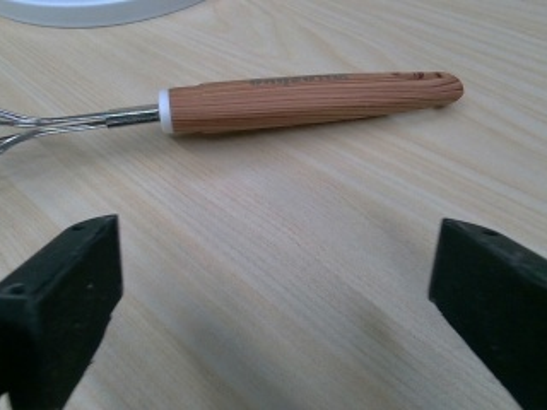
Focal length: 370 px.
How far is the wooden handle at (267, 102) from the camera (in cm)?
15.0
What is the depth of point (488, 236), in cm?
7.7
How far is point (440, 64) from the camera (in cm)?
17.5
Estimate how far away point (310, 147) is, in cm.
15.2
